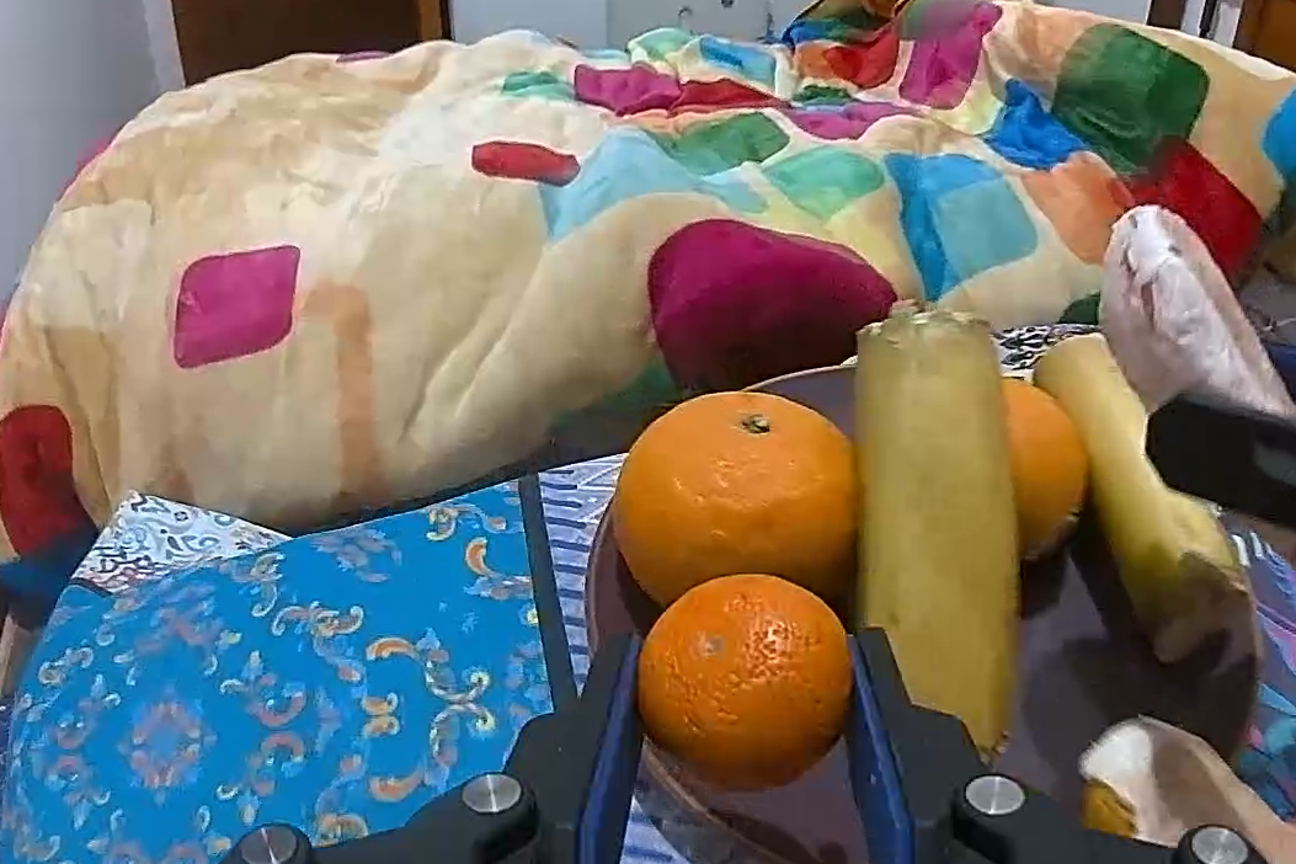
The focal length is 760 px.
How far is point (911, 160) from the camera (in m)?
0.541
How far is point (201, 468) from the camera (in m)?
0.364
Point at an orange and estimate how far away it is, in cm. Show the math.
Position in the image: (741, 675)
Endpoints: (661, 617), (834, 738)
Size in the image = sqrt((834 - 661)^2 + (738 - 617)^2) = 211 px
Real size ≈ 3.0 cm
Distance from the camera = focal length * real size / size in the image = 760 * 3.0 / 211 = 10.8 cm
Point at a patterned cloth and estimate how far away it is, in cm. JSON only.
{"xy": [316, 291], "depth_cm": 38.8}
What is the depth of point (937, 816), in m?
0.075
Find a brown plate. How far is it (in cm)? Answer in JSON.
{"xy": [1089, 668], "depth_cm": 19.2}
